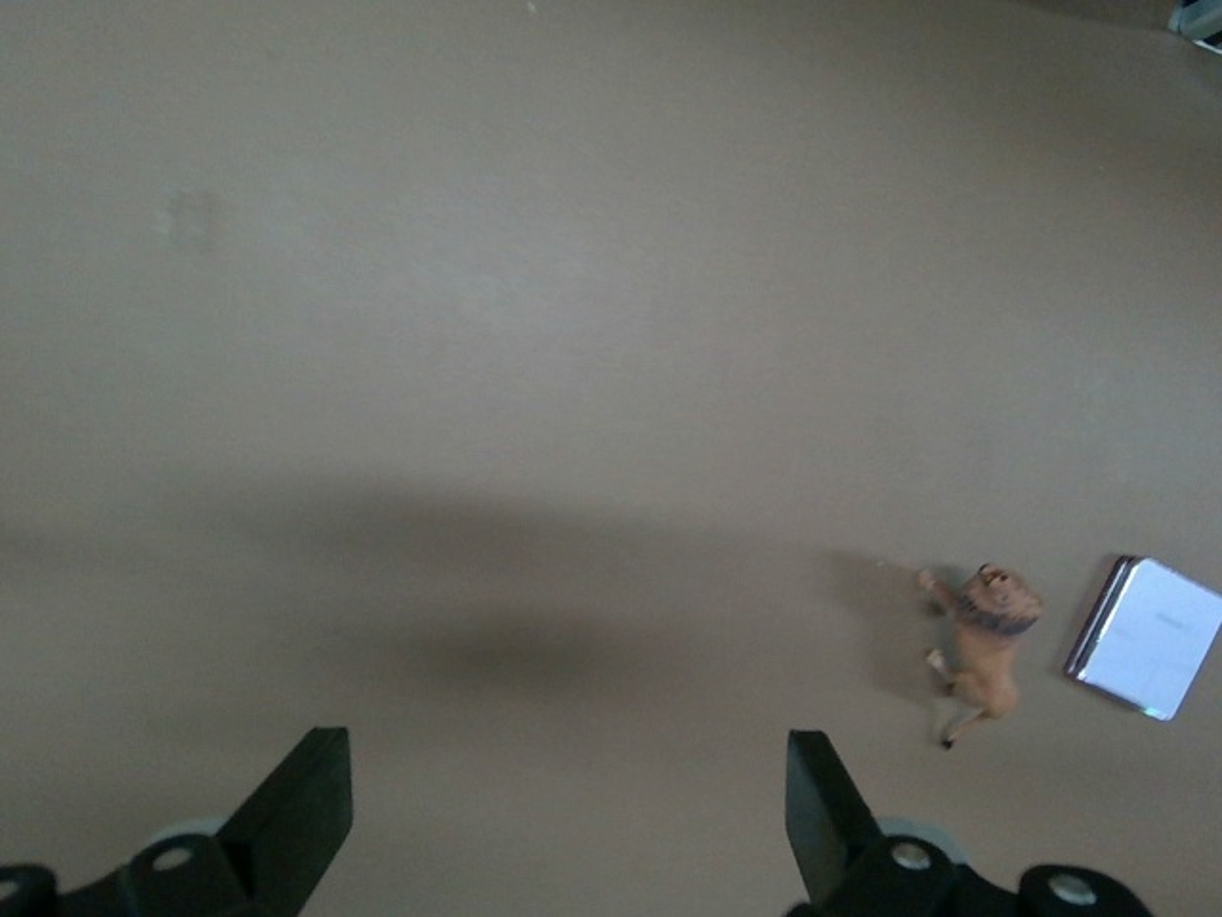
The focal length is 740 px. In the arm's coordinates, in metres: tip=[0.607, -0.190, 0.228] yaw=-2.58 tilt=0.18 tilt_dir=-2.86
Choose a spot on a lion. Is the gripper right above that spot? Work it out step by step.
Lion: pixel (995, 610)
Spot straight below the gripper: (521, 526)
Offset right in the image: about 0.250 m
Offset up in the image: about -0.051 m
Image right, in the arm's axes = (cos(yaw), sin(yaw)) = (cos(-2.58), sin(-2.58)) = (-0.846, -0.533)
Image up, in the arm's axes = (-sin(yaw), cos(yaw)) = (0.533, -0.846)
Move = offset right * image right + offset up * image up = 0.250 * (-0.846, -0.533) + (-0.051) * (0.533, -0.846) = (-0.239, -0.090) m
New position = tip + move = (0.607, -0.190) + (-0.239, -0.090) = (0.368, -0.280) m
Distance to move = sqrt((-0.239)^2 + (-0.090)^2) = 0.255 m
Lined up (within 0.02 m)? 0.255 >= 0.02, so no
